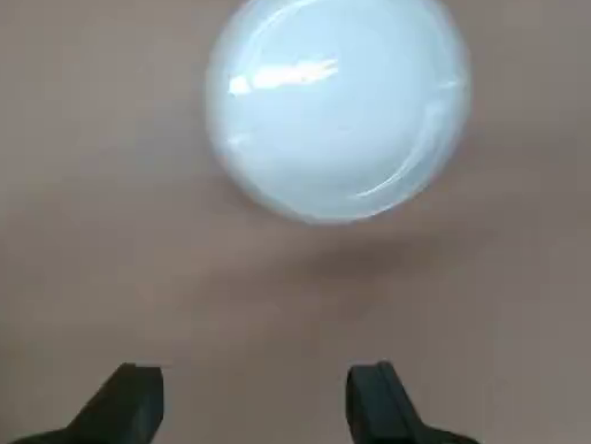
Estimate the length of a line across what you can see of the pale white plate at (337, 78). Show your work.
Actual span ≈ 20.2 cm
Edges: (206, 92), (468, 92)
Apparent span = 468 - 206 = 262 px
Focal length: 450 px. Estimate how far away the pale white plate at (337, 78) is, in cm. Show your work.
Distance from the camera = focal length · actual span / apparent span = 450 · 20.2 / 262 = 34.7 cm
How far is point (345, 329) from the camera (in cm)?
39.4
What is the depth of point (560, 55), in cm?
33.4
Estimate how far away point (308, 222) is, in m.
0.371
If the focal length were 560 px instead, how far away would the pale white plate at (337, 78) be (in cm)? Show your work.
Distance from the camera = focal length · actual span / apparent span = 560 · 20.2 / 262 = 43.2 cm
